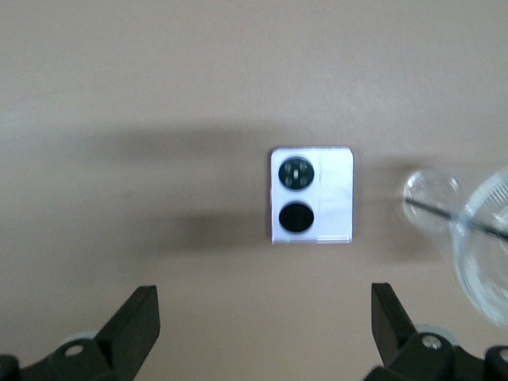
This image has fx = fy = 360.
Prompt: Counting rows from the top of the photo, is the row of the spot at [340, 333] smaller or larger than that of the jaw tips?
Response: larger

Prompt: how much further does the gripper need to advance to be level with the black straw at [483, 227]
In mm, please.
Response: around 41 mm

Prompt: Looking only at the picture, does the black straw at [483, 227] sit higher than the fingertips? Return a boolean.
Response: true

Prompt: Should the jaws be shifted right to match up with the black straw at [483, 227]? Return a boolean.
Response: true

